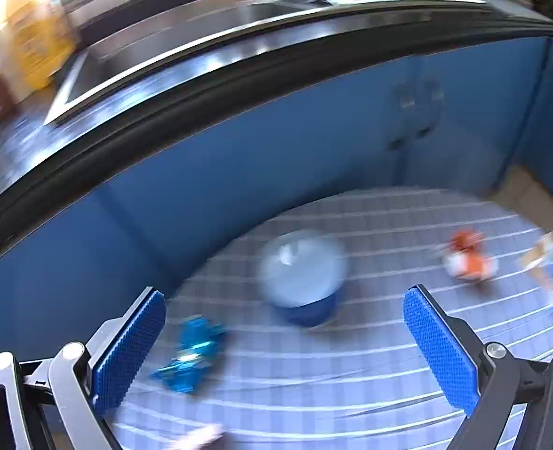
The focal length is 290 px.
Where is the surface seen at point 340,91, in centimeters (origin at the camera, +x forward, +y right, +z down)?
(29.9, 7.2, -15.1)

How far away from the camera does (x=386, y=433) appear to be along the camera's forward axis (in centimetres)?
18.8

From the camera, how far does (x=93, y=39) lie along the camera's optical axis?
1.499ft

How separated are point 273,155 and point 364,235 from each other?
5.32 inches

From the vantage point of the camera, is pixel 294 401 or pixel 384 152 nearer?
pixel 294 401

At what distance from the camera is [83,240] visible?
274 millimetres

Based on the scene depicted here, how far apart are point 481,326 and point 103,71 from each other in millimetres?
703

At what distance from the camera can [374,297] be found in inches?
10.49

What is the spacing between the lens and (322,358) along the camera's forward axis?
0.789ft

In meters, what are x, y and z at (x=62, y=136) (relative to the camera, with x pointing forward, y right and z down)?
(0.209, -0.201, -0.080)

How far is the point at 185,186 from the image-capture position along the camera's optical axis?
0.298 m

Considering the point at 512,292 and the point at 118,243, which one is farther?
the point at 118,243

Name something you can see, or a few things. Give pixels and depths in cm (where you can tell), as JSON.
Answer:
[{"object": "blue cup", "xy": [304, 279], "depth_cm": 23.6}, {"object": "crumpled blue wrapper", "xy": [191, 356], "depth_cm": 23.8}, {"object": "orange-white wrapper", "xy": [468, 260], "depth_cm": 23.4}, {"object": "blue-white packet", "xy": [536, 257]}, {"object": "blue checked cloth", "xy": [356, 404], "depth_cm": 21.0}, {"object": "black countertop", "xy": [238, 64], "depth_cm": 23.1}]

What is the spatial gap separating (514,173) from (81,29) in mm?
1696

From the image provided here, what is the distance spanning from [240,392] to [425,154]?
49.5 cm

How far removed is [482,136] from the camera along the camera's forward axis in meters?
0.581

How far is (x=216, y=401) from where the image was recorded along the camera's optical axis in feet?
0.746

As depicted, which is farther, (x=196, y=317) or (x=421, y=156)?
(x=421, y=156)
